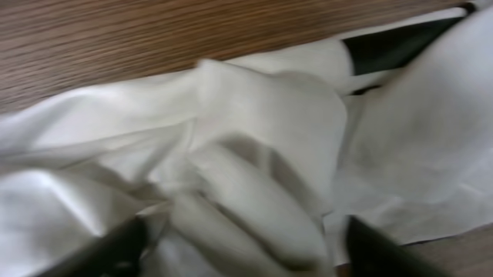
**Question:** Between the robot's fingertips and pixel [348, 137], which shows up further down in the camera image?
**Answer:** the robot's fingertips

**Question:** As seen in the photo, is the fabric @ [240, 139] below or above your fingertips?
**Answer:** above

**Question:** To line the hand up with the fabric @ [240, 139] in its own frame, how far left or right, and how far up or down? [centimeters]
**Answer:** left 0.2 cm; up 2.0 cm

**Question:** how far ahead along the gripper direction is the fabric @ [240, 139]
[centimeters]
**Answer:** 3.5 cm

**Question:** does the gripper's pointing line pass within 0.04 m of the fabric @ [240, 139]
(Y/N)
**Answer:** Y

